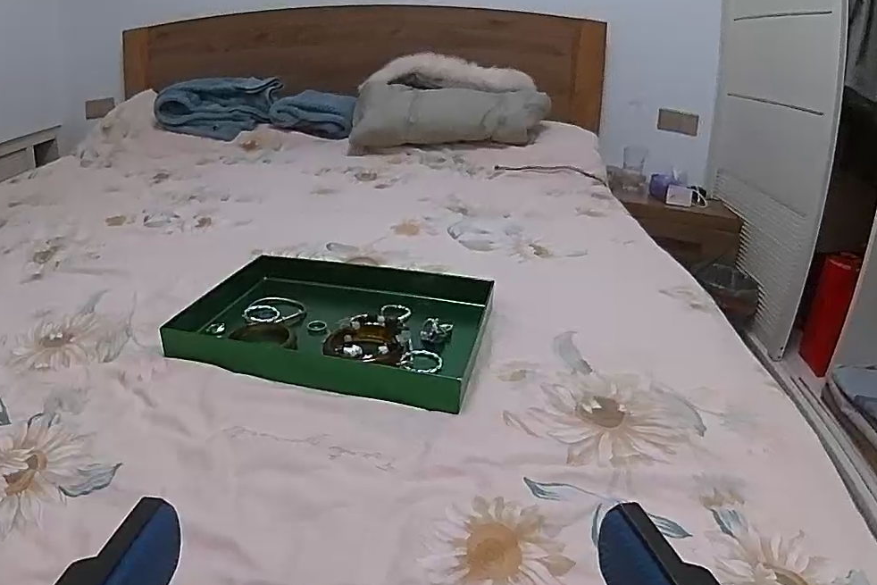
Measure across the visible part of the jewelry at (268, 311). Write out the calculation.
True size ≈ 7.2 cm
Edges: (244, 311), (306, 311)
Size in the image = 306 - 244 = 62 px
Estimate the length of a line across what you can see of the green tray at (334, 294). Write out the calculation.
True size ≈ 30.8 cm
Edges: (200, 299), (478, 349)
Size in the image = √((478 - 200)² + (349 - 299)²) = 282 px
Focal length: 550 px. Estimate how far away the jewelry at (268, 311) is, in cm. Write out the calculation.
Depth = focal length × true size / size in the image = 550 × 7.2 / 62 = 63.9 cm
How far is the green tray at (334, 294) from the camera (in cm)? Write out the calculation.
Depth = focal length × true size / size in the image = 550 × 30.8 / 282 = 60.1 cm
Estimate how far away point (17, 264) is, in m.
0.763
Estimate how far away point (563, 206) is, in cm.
108.5
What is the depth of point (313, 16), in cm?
171.9
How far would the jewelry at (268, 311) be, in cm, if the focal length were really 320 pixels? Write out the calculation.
Depth = focal length × true size / size in the image = 320 × 7.2 / 62 = 37.2 cm
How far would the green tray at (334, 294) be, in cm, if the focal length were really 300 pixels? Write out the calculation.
Depth = focal length × true size / size in the image = 300 × 30.8 / 282 = 32.8 cm
